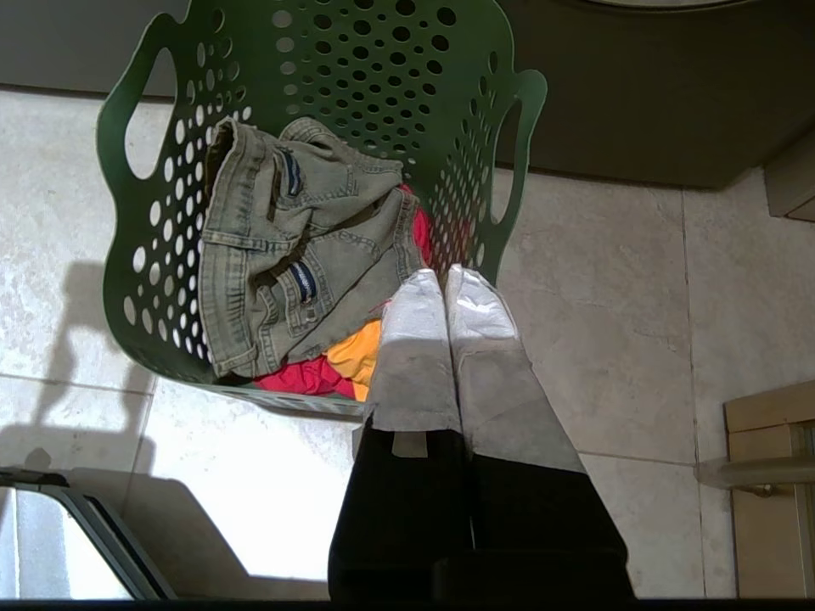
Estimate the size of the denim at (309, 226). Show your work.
Real size ≈ 28.7 cm
Opposite edges: (309, 118), (309, 358)
Size in the image = 358 - 118 = 240 px
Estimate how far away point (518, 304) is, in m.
0.726
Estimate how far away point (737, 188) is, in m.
0.811
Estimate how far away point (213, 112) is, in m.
0.523
